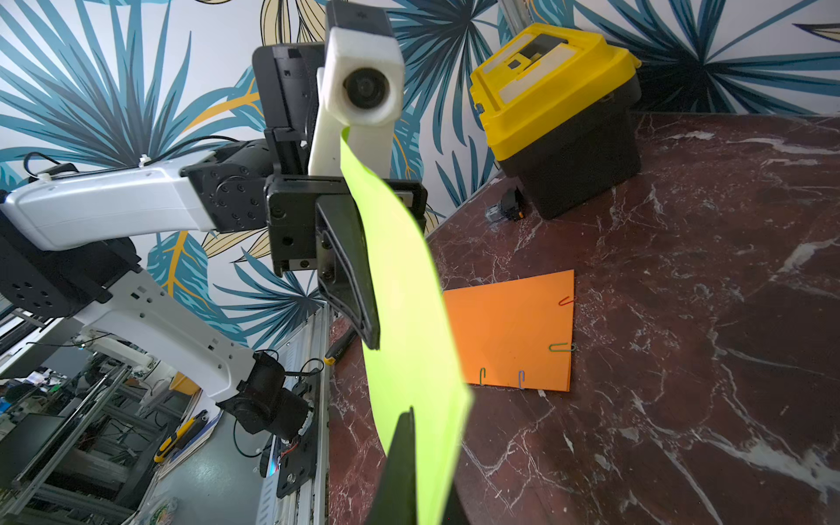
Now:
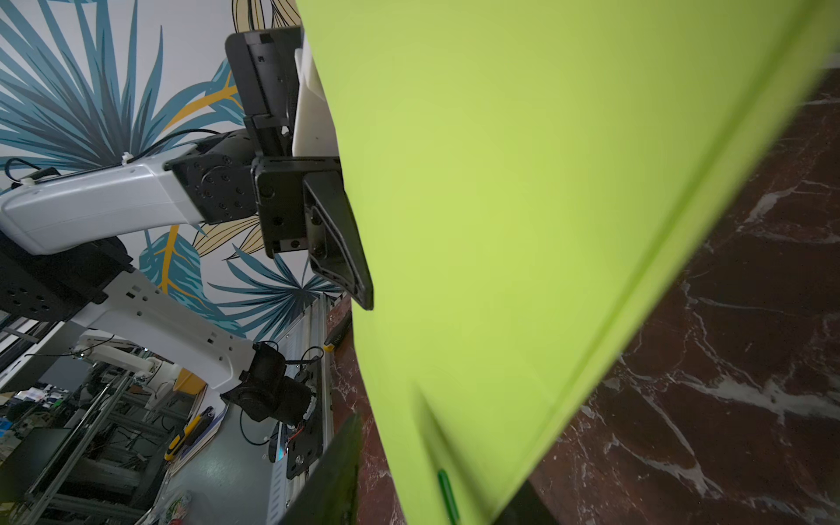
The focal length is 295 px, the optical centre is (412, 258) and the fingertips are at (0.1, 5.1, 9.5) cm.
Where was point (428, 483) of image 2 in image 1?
out of view
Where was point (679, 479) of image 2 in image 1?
out of view
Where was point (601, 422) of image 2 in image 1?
[617, 476]
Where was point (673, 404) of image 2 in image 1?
[699, 466]
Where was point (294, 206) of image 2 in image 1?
[305, 227]
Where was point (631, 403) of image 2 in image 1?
[651, 458]
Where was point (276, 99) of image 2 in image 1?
[299, 114]
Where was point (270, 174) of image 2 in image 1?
[283, 194]
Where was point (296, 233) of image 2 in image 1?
[306, 253]
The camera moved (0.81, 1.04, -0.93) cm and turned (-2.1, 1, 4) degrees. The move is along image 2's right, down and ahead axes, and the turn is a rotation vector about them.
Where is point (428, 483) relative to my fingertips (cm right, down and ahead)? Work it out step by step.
Match in image 1: out of view, so can't triangulate
Depth ~ 9.2 cm
Right of the camera ~ 0.5 cm
Down from the camera ~ 6.5 cm
Offset = (right, down, depth) - fingertips = (0.5, 6.5, 9.2) - (0.1, 5.1, 9.5) = (0.4, 1.4, -0.3) cm
Is that point where the fingertips would close? maybe
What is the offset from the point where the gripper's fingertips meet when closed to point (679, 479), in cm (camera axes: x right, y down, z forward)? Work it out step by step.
Match in image 1: out of view, so can't triangulate
Depth ~ 20.8 cm
Right of the camera ~ 18.9 cm
Down from the camera ~ 14.6 cm
Offset = (right, down, depth) - fingertips = (18.9, 14.6, 20.8) - (0.1, 5.1, 9.5) = (18.8, 9.5, 11.3) cm
Is that point where the fingertips would close? no
